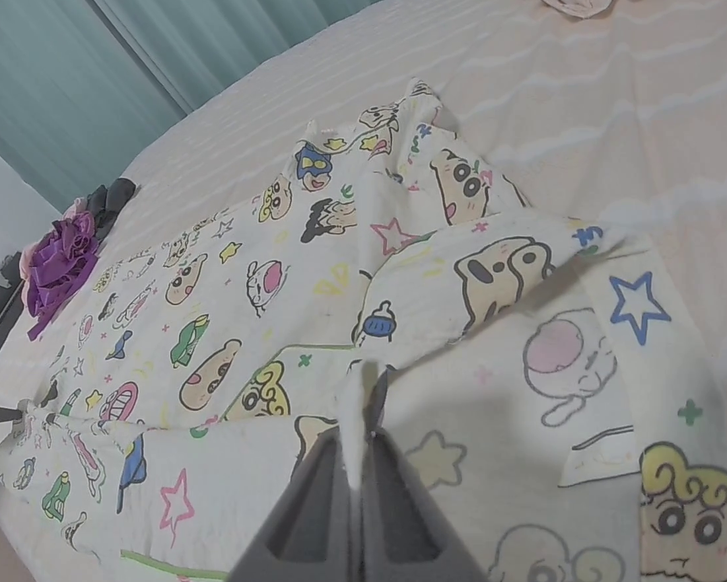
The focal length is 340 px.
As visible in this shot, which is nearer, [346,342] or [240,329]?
[346,342]

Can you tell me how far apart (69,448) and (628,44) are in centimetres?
57.0

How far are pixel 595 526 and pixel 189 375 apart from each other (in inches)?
9.24

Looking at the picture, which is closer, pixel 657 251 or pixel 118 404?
pixel 657 251

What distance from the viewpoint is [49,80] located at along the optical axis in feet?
3.933

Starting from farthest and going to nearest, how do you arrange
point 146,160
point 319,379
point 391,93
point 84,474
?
point 146,160
point 391,93
point 84,474
point 319,379

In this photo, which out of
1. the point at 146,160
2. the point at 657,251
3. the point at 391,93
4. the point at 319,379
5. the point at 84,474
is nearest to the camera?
the point at 657,251

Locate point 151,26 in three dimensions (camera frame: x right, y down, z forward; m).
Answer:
(-0.969, -1.190, 1.102)

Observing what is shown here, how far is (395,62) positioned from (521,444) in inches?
17.88

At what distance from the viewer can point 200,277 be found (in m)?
0.293

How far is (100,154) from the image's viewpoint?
1.612 m

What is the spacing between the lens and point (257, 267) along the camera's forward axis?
25.6 cm

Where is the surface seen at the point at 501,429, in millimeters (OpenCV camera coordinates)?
(51, 51, 119)

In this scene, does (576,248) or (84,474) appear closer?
(576,248)

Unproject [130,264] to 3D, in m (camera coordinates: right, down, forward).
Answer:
(-0.327, -0.031, 0.417)

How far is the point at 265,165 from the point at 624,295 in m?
0.380

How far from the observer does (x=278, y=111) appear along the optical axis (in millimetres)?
513

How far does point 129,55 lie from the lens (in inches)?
47.00

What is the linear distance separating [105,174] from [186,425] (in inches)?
91.08

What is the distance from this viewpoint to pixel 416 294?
0.484 feet

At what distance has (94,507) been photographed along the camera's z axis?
166 mm

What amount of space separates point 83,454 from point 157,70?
70.61 inches

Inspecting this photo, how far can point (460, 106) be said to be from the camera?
25.1 centimetres
